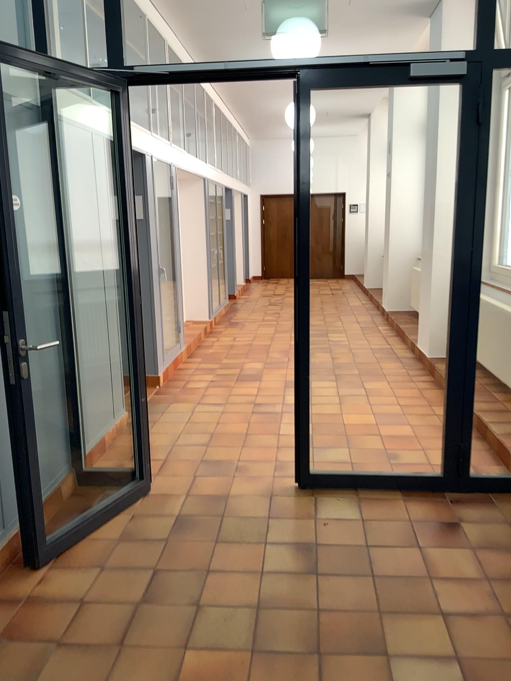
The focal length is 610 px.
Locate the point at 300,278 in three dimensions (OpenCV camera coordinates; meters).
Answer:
(0.25, -0.34, 3.33)

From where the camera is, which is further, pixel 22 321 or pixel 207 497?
pixel 207 497

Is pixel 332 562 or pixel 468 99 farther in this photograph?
pixel 468 99

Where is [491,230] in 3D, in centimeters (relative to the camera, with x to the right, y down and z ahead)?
(124, -58, 321)

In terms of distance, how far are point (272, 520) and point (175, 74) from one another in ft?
7.85

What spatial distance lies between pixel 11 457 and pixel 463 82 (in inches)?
112

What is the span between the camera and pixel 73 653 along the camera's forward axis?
2.27 meters

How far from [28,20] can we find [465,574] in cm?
347

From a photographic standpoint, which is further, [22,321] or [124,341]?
[124,341]

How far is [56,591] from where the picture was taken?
2.66 metres

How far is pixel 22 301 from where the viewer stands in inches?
124

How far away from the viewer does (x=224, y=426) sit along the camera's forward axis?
470 centimetres

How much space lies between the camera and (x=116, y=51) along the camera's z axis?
3.19m

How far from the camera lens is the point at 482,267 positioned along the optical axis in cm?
324

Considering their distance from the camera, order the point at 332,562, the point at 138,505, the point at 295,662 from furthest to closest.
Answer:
1. the point at 138,505
2. the point at 332,562
3. the point at 295,662

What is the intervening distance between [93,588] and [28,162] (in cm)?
221

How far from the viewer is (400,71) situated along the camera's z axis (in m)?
3.01

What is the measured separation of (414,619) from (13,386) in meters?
1.91

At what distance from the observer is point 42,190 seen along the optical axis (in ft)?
11.0

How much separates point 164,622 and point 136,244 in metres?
1.92

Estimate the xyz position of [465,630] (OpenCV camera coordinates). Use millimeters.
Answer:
(813, 1123, 2354)

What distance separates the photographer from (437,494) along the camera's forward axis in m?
3.45

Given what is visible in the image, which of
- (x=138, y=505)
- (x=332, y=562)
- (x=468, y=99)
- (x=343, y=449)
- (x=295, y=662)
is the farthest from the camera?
(x=343, y=449)
